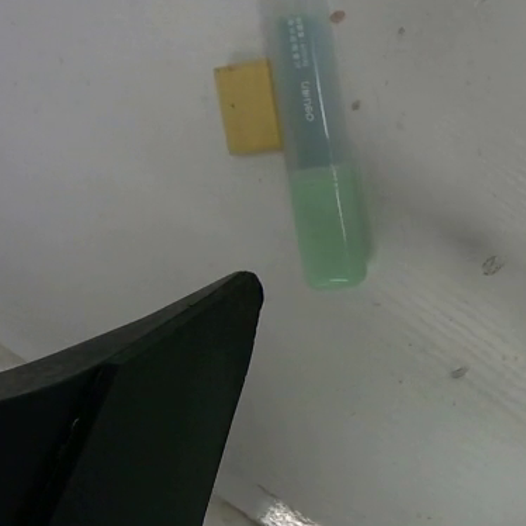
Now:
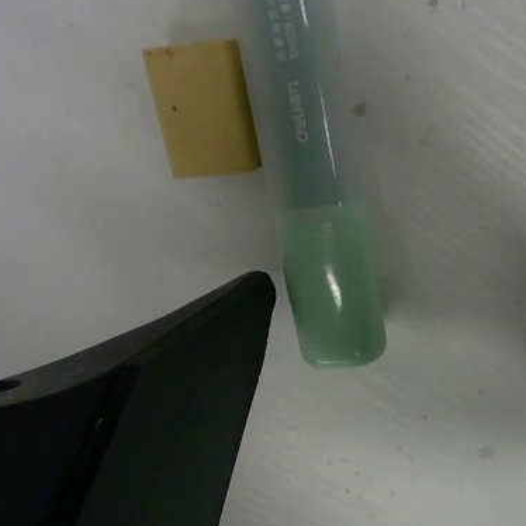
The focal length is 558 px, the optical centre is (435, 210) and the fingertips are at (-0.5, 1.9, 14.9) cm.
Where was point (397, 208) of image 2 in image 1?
[379, 172]
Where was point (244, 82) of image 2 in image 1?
[274, 85]
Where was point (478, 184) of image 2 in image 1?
[438, 153]
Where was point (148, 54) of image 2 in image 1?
[217, 70]
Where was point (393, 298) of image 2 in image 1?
[377, 240]
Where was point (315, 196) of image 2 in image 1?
[315, 159]
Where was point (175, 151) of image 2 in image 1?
[231, 135]
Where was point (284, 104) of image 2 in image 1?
[299, 97]
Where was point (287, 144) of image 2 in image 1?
[299, 123]
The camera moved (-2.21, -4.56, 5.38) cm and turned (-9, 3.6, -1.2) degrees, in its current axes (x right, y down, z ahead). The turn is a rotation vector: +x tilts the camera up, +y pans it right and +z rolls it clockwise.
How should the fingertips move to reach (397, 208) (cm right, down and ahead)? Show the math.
Match in image 1: (379, 172)
Lens distortion: small
With the camera's turn undone = (379, 172) rotated by (9, -3.6, 1.2) degrees = (343, 80)
Disparity in y = 80 - 208 = -128 px
Pixels from centre = 80 - 210 = -130 px
Depth = (focal length * move down - pixels from centre * move ahead) / disparity = (558 * (-4.56) - (-130) * 5.38) / (-128) = (-2544.48 - (-699.4)) / (-128) = -1845.08 / (-128) = 14.4 cm
Right of the camera = (x - centre x) * depth / focal length = (397 - 435) * 14.4 / 558 = -1.0 cm
Down from the camera = (y - centre y) * depth / focal length = (208 - 210) * 14.4 / 558 = -0.1 cm
Offset = (right, down, depth) - fingertips = (-1.0, -0.1, 14.4) - (-0.5, 1.9, 14.9) = (-0.5, -2.0, -0.5) cm
Between the fingers? maybe
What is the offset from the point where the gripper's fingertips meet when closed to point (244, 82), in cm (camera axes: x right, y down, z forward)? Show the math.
Match in image 1: (274, 85)
Lens distortion: small
With the camera's turn undone = (274, 85) rotated by (9, -3.6, 1.2) degrees = (230, -19)
Disparity in y = -19 - 82 = -101 px
Pixels from centre = -19 - 210 = -229 px
Depth = (focal length * move down - pixels from centre * move ahead) / disparity = (558 * (-4.56) - (-229) * 5.38) / (-101) = (-2544.48 - (-1232.02)) / (-101) = -1312.46 / (-101) = 13.0 cm
Right of the camera = (x - centre x) * depth / focal length = (244 - 435) * 13.0 / 558 = -4.4 cm
Down from the camera = (y - centre y) * depth / focal length = (82 - 210) * 13.0 / 558 = -3.0 cm
Offset = (right, down, depth) - fingertips = (-4.4, -3.0, 13.0) - (-0.5, 1.9, 14.9) = (-3.9, -4.9, -1.9) cm
Between the fingers? no
